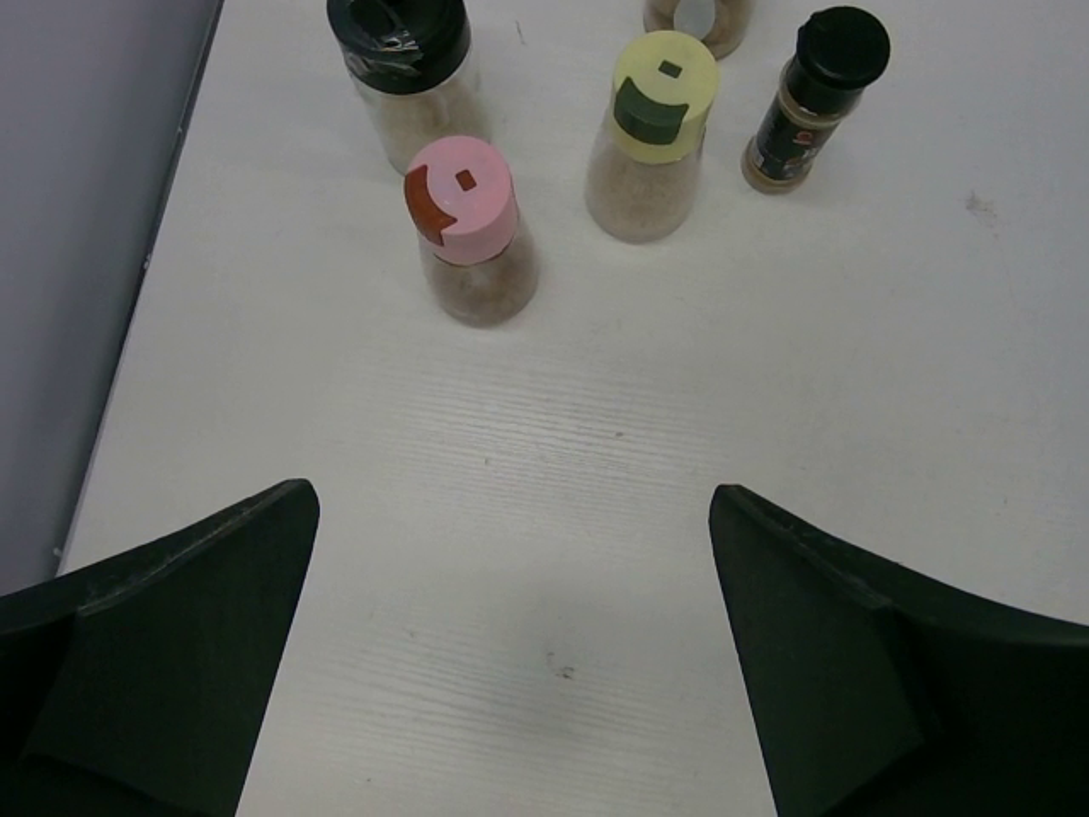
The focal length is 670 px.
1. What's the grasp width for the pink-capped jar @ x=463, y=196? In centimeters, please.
4.6 centimeters
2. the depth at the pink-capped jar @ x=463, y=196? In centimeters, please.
28.0 centimeters
